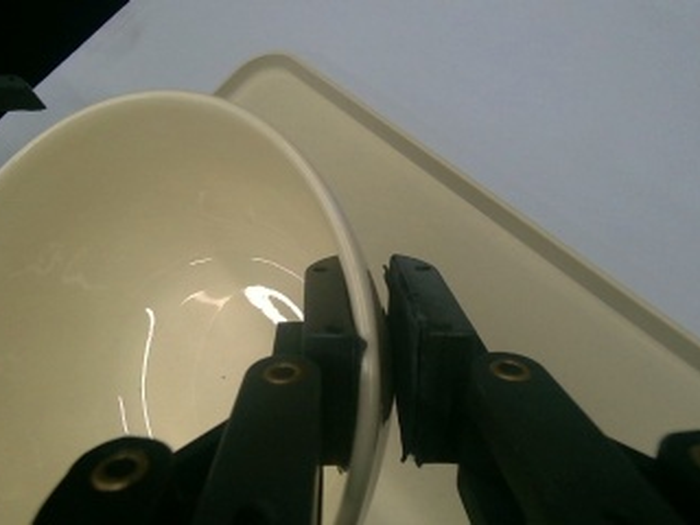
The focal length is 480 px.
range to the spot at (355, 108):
31.2 centimeters
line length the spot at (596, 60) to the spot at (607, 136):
5.4 centimeters
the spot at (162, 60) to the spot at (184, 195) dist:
31.4 centimeters
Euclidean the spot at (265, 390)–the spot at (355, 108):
27.6 centimeters
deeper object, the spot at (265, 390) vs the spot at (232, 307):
the spot at (232, 307)
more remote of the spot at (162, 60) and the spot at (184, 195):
the spot at (162, 60)
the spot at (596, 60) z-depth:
29.0 centimeters
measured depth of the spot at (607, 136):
27.2 centimeters
